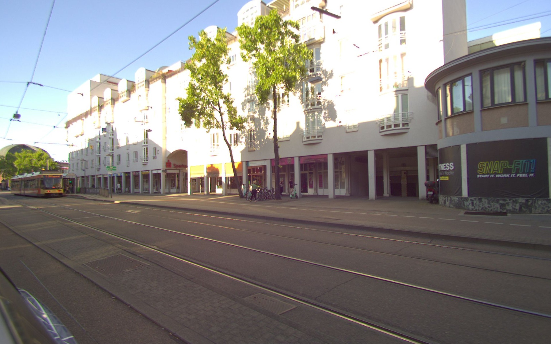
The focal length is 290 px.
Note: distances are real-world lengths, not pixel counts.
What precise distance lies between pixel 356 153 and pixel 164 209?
13.9 metres

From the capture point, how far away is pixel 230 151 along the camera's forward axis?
3058 cm

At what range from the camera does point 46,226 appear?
1036cm

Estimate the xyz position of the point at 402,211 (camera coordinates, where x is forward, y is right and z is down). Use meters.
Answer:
(14.41, 6.60, 1.99)

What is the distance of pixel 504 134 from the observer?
11.8 m

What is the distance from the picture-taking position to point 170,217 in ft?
46.3

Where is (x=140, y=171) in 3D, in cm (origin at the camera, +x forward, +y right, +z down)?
(4435, -2024, 6)

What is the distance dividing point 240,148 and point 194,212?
15.1 m

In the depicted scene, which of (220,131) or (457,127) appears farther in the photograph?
(220,131)

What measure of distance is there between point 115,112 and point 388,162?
47798mm

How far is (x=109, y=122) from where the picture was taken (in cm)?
5151

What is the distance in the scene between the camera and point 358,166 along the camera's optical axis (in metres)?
26.1

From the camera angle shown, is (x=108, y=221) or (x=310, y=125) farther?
(x=310, y=125)

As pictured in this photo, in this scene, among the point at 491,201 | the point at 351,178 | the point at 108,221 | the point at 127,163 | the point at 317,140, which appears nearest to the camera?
the point at 491,201

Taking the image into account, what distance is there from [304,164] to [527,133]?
1493 cm

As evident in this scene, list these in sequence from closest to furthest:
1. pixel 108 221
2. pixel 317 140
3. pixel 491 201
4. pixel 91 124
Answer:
pixel 491 201
pixel 108 221
pixel 317 140
pixel 91 124

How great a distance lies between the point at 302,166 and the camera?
27.9 m

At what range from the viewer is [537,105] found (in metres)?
11.3

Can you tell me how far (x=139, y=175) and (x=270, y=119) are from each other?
2761 centimetres

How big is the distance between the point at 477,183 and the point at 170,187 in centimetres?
4047

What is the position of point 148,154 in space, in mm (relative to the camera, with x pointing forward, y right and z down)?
(42732, -18296, -2439)

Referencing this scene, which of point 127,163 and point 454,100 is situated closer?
point 454,100

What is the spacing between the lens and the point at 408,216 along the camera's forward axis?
12497 millimetres
